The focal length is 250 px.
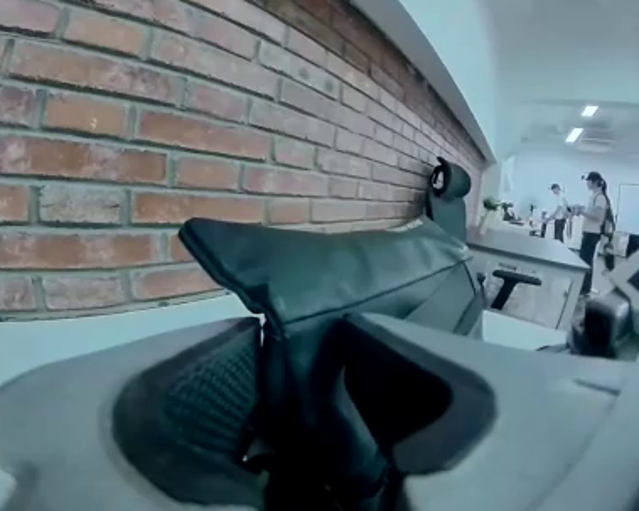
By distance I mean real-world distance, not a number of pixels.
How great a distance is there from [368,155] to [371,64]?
26.9 cm

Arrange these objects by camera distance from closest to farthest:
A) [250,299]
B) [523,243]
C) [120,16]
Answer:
[250,299]
[120,16]
[523,243]

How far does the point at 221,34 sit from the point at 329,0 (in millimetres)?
326

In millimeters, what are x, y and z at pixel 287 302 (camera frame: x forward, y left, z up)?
(103, 13, -19)

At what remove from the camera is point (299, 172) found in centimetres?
51.1

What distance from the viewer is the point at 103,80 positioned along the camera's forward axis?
0.692 feet

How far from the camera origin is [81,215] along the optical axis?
254mm

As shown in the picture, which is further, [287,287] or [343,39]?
[343,39]

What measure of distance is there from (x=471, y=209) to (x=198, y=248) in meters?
2.407

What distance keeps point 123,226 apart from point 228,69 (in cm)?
29.5

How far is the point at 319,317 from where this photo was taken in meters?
0.108

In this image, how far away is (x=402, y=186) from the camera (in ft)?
2.925

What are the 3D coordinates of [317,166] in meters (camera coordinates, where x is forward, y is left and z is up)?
(0.545, 0.003, 0.199)

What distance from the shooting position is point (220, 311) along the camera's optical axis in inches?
17.19

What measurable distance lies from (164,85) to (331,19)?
435 mm

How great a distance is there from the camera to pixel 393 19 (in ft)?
1.516

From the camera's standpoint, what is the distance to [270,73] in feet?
1.257

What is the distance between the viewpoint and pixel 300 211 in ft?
1.792

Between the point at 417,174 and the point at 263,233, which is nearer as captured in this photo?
the point at 263,233

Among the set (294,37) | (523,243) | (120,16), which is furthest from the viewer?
(523,243)

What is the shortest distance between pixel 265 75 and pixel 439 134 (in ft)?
3.355

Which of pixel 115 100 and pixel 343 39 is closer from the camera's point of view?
pixel 115 100

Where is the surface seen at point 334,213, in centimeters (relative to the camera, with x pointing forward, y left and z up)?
(63.4, -3.9, 10.5)
